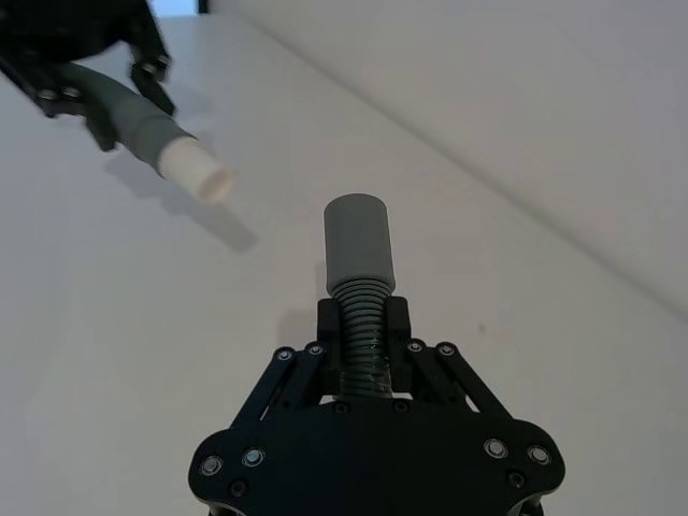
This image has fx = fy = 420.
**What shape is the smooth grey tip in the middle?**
A rounded cylinder

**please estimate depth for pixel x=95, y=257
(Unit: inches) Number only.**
11.5

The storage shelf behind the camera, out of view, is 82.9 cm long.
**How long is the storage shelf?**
The storage shelf is 82.9 cm long.

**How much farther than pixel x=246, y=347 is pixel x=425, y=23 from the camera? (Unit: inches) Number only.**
5.6

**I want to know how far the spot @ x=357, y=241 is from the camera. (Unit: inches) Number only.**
6.7

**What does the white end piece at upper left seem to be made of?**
Plastic

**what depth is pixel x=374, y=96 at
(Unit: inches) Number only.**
19.2

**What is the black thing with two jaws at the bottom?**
Gripper

